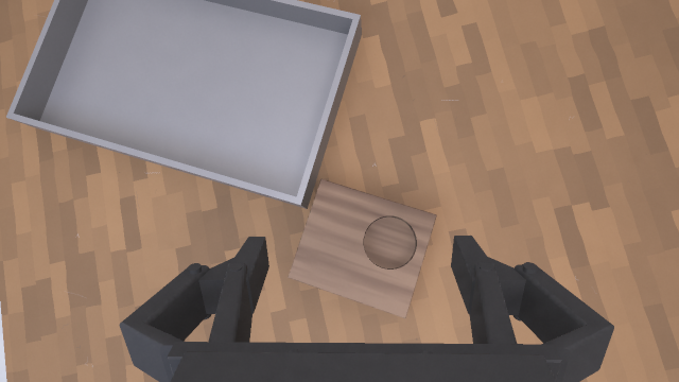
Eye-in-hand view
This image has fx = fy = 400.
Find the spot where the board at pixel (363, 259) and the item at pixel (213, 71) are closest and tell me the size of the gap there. 5 millimetres.
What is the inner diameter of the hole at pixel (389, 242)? 32 millimetres.
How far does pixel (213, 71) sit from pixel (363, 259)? 166 millimetres.
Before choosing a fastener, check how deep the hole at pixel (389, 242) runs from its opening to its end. 10 millimetres.
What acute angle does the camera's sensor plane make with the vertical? 80 degrees.
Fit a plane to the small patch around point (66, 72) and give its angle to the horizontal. 1 degree.
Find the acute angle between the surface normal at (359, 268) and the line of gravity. 0 degrees.
